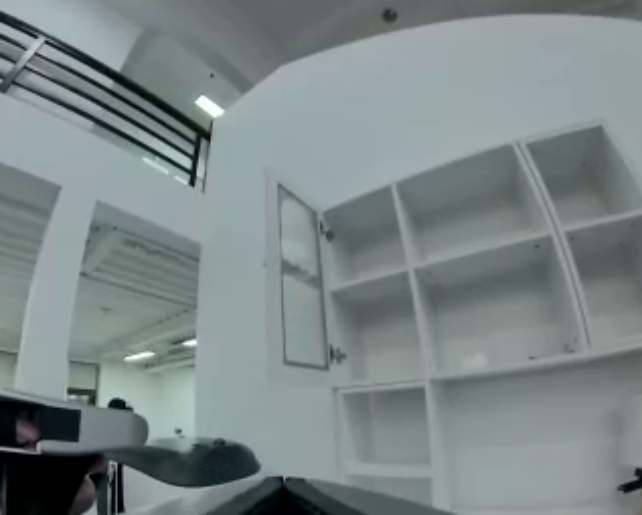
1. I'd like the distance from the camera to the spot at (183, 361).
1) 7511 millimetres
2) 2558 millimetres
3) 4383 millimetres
3
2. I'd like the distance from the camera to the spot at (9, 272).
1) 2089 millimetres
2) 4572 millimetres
1
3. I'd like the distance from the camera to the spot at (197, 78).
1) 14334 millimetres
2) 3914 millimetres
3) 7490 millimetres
2
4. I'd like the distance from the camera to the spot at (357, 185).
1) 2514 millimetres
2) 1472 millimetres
2
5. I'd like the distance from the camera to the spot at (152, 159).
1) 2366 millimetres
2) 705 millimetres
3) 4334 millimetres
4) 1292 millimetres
1
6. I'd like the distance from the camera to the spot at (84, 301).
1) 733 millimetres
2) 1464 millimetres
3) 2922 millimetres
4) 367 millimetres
3
